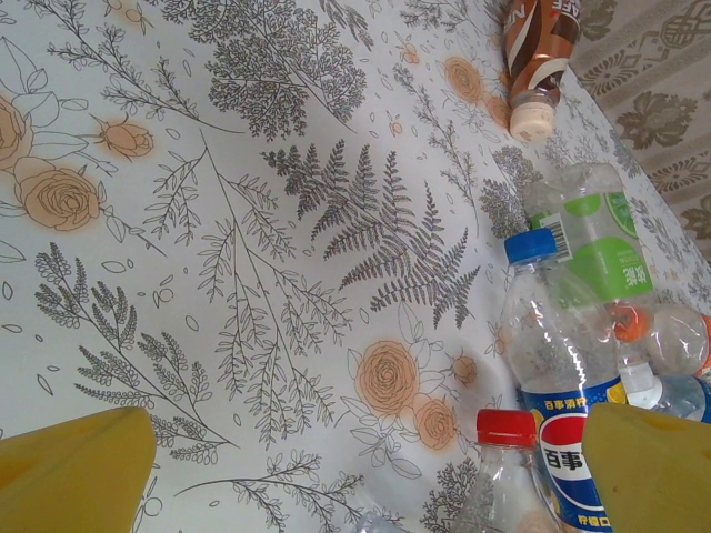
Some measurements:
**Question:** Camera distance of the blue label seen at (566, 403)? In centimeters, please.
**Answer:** 24.1cm

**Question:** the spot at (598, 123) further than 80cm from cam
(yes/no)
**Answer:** No

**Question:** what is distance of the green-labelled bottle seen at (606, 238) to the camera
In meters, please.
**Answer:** 0.286m

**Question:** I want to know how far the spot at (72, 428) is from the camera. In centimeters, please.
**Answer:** 8.1cm

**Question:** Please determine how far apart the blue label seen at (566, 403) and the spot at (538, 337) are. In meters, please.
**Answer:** 0.039m

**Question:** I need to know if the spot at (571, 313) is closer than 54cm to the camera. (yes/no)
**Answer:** Yes

